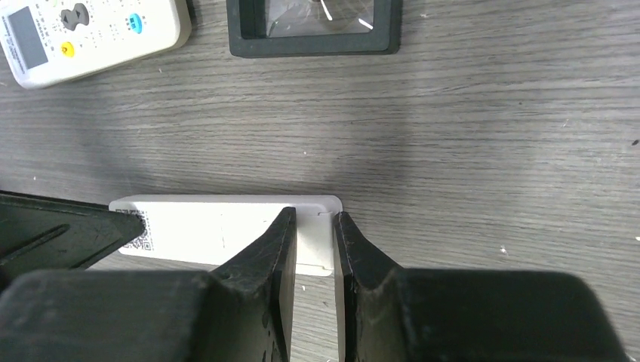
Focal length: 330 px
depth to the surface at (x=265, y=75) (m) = 0.146
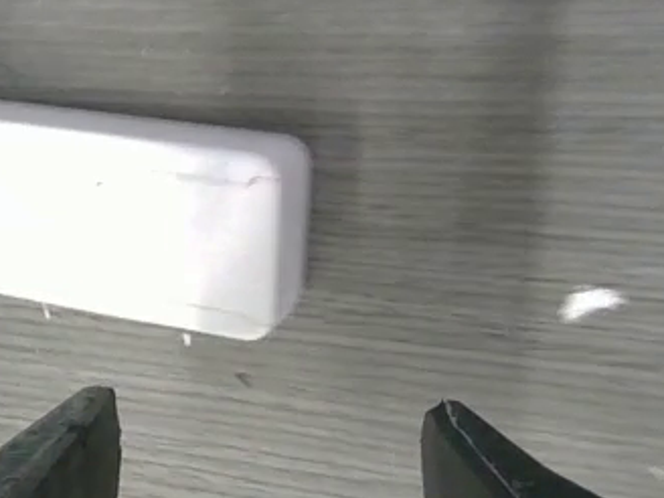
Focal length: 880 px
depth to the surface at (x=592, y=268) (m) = 0.162
